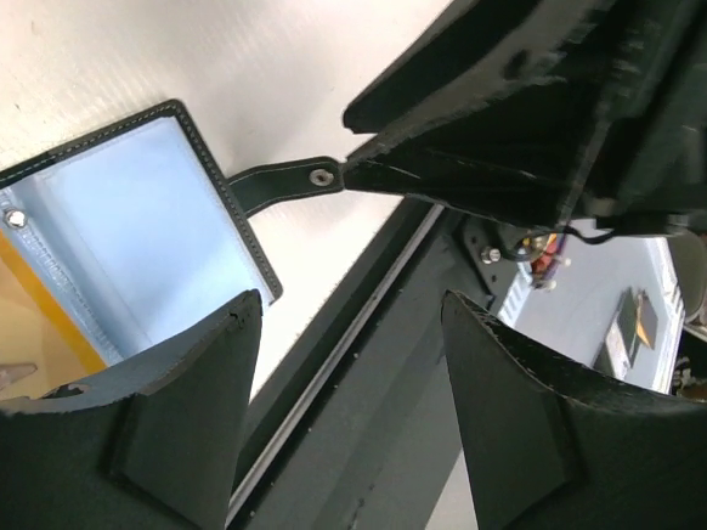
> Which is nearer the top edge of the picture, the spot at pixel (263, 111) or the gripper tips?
the spot at pixel (263, 111)
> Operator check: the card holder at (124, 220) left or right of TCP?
left
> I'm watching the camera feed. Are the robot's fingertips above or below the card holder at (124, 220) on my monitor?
below
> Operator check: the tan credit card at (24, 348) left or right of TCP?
left
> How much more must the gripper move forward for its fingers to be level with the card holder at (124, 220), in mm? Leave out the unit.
36
